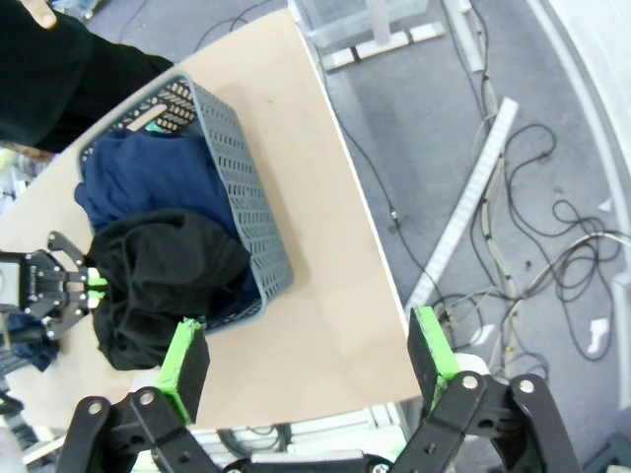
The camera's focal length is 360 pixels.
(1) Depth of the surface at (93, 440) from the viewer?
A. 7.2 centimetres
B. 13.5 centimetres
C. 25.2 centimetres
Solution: A. 7.2 centimetres
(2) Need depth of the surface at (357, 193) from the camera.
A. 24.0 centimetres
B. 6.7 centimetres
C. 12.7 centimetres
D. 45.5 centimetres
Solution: D. 45.5 centimetres
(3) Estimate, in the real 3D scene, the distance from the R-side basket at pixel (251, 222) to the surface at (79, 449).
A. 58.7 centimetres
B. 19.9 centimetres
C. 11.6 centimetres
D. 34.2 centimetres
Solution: D. 34.2 centimetres
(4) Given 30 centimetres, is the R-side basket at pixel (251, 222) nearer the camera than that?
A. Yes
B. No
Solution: B. No
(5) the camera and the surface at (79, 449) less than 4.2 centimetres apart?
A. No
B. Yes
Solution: A. No
